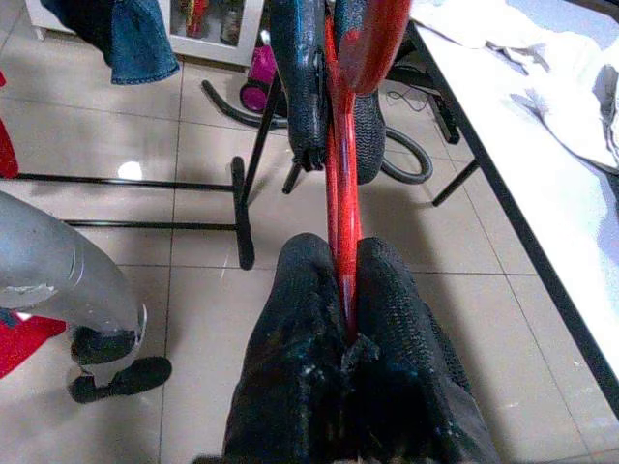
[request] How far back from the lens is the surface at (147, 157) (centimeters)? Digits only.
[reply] 115.1
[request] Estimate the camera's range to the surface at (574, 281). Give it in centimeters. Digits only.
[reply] 32.3
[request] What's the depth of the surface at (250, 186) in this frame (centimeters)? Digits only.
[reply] 102.7
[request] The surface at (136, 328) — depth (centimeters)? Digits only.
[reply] 55.6
